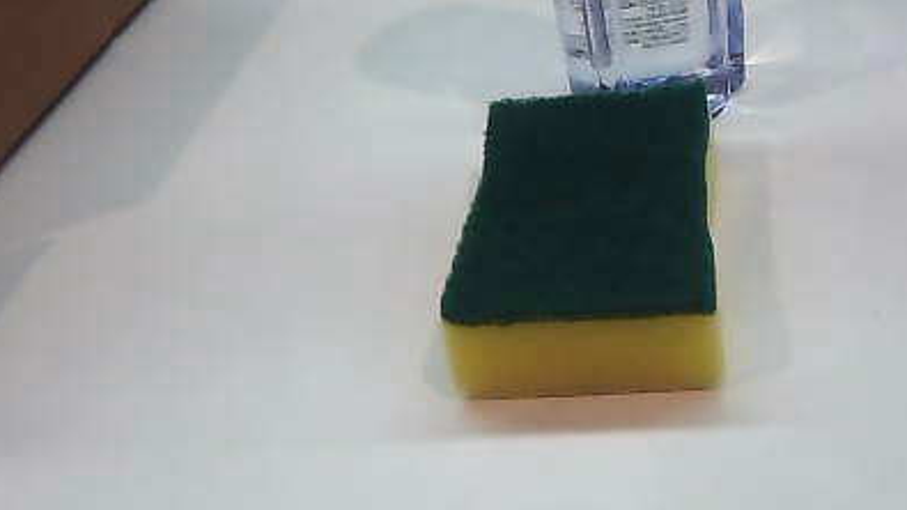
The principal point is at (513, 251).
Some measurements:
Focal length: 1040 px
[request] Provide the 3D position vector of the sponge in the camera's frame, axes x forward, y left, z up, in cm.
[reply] 26.0, -1.6, -1.0
